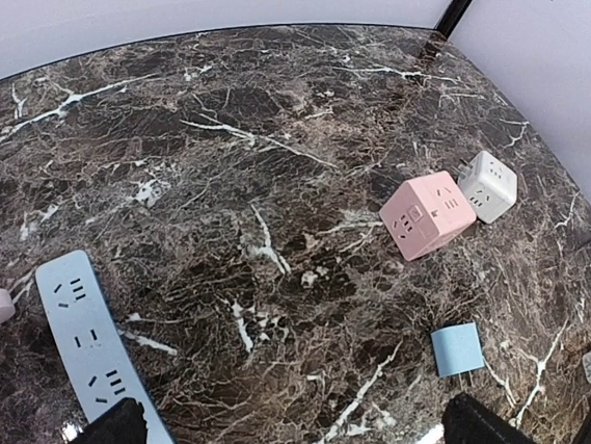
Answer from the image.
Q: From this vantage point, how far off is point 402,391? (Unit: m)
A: 0.265
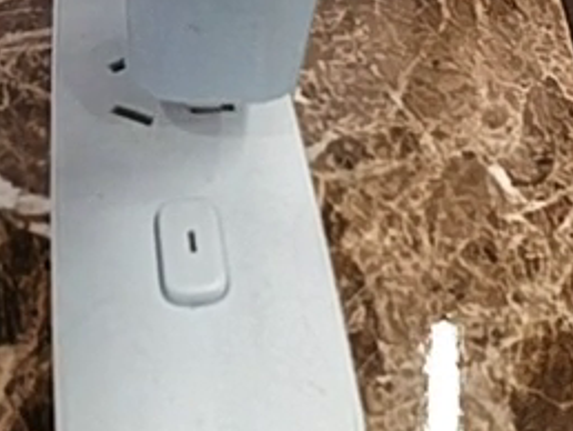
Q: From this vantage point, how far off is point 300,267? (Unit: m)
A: 0.118
